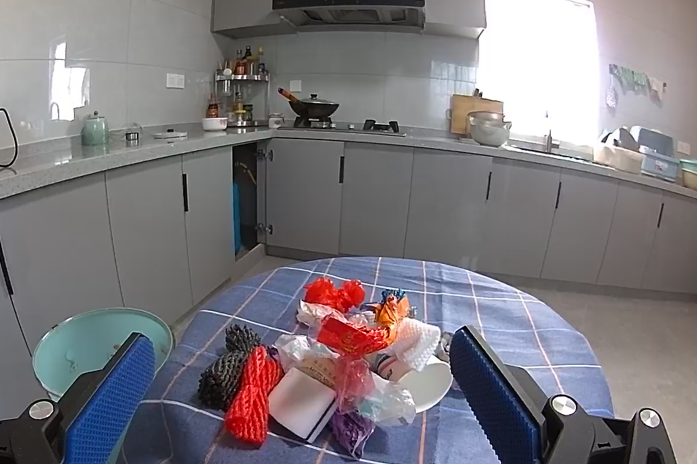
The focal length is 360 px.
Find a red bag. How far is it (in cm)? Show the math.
Pixel: (336, 295)
Edges: (305, 292), (364, 298)
Apparent size = sqrt((364 - 305)^2 + (298 - 292)^2) = 59 px
True size: about 9.0 cm
Distance = focal length * true size / apparent size = 360 * 9.0 / 59 = 54.9 cm
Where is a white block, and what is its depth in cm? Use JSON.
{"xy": [303, 400], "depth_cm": 31.1}
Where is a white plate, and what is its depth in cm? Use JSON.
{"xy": [433, 383], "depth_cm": 34.1}
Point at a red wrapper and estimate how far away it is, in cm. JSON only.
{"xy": [353, 336], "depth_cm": 29.3}
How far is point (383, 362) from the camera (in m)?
0.37
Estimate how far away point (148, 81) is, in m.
1.81
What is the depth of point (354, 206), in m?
2.06
